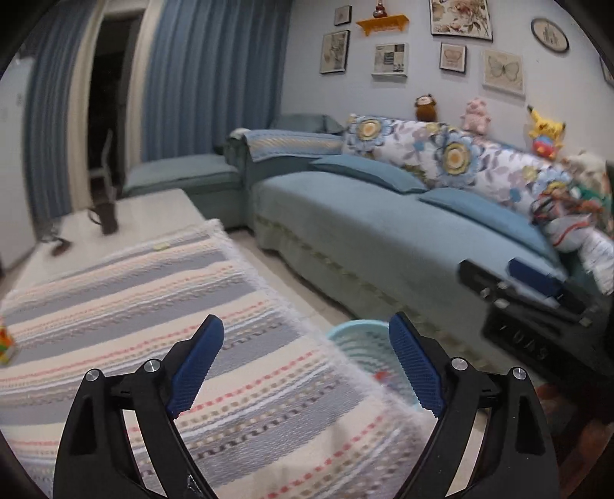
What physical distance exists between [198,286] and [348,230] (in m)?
0.54

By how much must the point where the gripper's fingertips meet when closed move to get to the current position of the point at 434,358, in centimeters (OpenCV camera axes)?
(4.9, 0.5, -5.5)

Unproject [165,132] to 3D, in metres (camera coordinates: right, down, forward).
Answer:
(-1.332, -1.138, 1.707)

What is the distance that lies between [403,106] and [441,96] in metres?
0.30

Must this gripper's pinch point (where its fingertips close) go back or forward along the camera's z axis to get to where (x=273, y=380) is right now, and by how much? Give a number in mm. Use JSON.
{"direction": "forward", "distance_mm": 119}

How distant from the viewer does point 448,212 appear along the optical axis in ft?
2.68

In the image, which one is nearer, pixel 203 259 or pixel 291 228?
pixel 203 259

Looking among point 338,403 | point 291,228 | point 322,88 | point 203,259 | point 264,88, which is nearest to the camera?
point 338,403

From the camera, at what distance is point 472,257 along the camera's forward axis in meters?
0.55

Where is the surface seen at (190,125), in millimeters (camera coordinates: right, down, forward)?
(-1127, -1231, 1822)

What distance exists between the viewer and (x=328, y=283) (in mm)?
947

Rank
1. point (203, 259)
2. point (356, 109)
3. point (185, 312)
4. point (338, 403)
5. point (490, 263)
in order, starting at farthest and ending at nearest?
point (356, 109) > point (490, 263) > point (203, 259) > point (185, 312) > point (338, 403)

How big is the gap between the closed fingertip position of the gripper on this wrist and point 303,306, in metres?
0.85

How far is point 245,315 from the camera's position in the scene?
0.34 metres

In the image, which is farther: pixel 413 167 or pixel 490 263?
pixel 413 167

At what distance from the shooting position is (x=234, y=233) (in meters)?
1.50

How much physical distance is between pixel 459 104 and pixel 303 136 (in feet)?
3.37

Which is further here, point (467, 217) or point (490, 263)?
point (467, 217)

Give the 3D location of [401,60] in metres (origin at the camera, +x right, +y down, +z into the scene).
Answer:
(0.669, -1.375, 1.155)

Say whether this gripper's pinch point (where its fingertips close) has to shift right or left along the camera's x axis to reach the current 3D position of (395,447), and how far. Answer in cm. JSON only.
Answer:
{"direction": "right", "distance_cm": 9.3}

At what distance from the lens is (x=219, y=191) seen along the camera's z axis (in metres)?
1.29

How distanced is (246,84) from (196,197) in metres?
1.65

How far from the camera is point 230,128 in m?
2.10

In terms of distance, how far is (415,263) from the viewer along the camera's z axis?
0.62m

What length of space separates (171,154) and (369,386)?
7.816 feet

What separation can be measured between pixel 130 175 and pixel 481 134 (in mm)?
2173

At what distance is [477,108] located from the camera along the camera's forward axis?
0.88 meters
